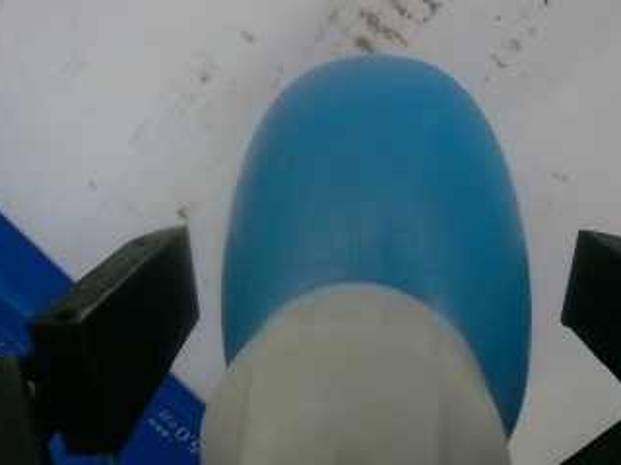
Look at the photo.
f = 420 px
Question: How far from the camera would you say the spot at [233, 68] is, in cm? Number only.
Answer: 22.5

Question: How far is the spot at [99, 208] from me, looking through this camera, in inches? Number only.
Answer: 10.1

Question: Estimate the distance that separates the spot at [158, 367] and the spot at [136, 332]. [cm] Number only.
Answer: 1.1

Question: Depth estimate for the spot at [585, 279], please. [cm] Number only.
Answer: 9.0

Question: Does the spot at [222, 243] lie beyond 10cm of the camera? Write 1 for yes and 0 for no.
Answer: 1

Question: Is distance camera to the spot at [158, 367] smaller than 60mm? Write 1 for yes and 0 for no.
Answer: 0

